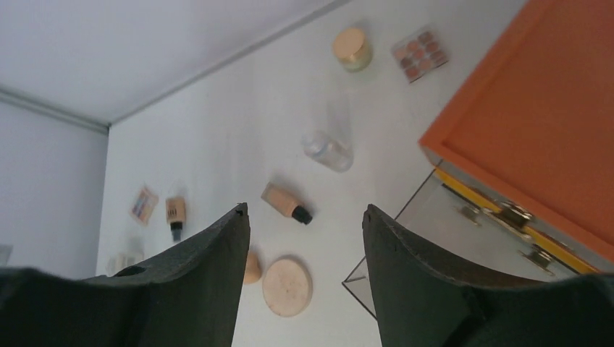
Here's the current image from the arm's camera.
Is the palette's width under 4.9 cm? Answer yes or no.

No

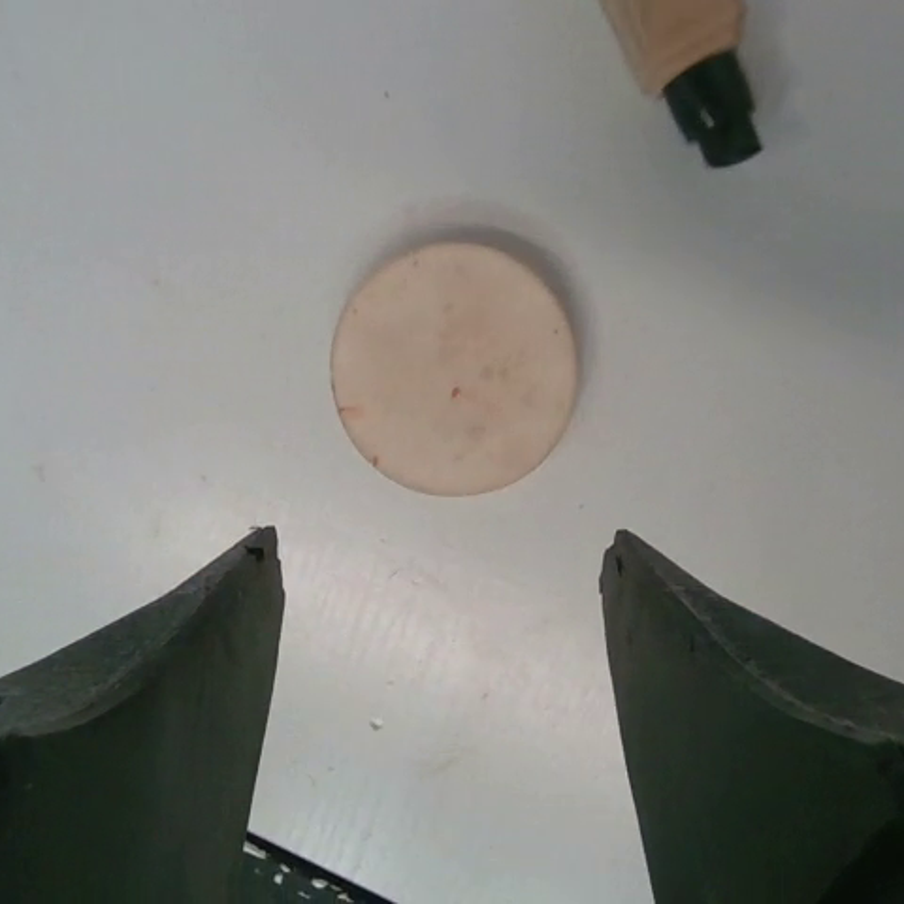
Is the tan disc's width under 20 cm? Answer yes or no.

Yes

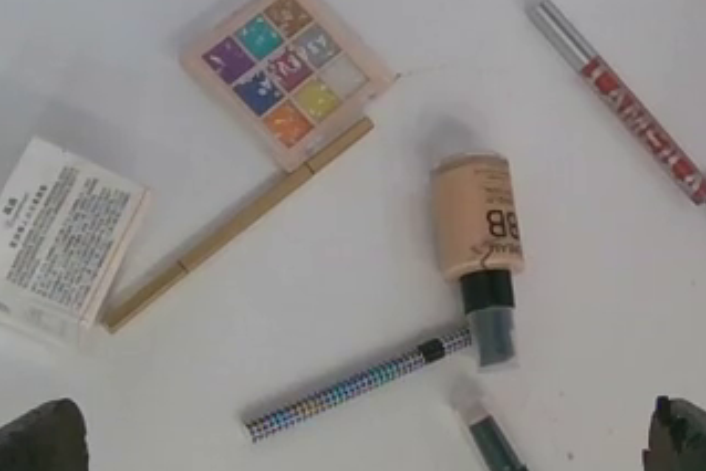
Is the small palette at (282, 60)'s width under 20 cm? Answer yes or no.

Yes

